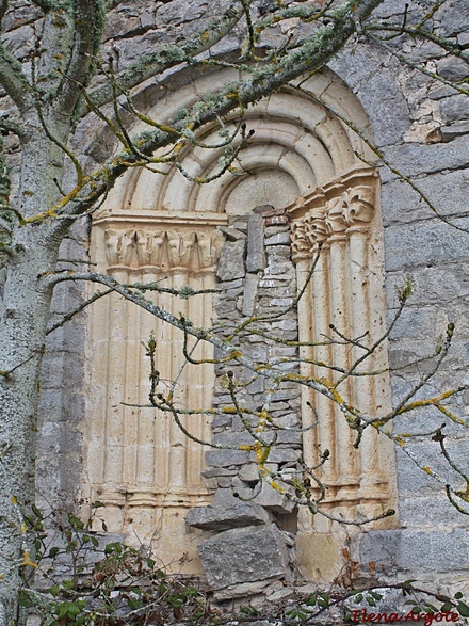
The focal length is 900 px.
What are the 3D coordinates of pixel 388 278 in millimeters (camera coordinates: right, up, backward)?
(891, 197, -5215)

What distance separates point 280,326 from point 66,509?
5.97 ft

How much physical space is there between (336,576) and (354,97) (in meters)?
2.96

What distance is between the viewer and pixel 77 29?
154 inches

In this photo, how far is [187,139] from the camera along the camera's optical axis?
358 centimetres

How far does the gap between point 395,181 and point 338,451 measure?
1657 mm

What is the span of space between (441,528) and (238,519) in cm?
137

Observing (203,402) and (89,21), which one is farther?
(203,402)

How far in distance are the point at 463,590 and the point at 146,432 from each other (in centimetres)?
239

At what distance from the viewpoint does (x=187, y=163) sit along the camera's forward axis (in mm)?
6539

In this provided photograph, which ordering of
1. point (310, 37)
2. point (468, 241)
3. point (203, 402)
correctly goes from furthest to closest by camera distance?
point (203, 402), point (468, 241), point (310, 37)

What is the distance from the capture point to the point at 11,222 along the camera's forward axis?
4533 mm

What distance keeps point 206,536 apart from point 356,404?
1308 mm

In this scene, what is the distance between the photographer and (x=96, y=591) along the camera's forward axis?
4675 millimetres

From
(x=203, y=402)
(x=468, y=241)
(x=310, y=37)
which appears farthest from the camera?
(x=203, y=402)

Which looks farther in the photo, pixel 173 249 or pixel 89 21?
pixel 173 249

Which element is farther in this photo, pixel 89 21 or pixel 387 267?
pixel 387 267

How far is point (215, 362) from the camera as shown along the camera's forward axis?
3.41 meters

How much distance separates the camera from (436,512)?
15.4ft

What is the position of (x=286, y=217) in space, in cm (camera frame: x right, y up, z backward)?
(36, 67, -630)

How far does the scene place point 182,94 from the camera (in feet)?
21.3

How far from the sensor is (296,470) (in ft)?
18.8

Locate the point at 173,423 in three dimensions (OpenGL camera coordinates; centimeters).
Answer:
(-41, -74, -604)
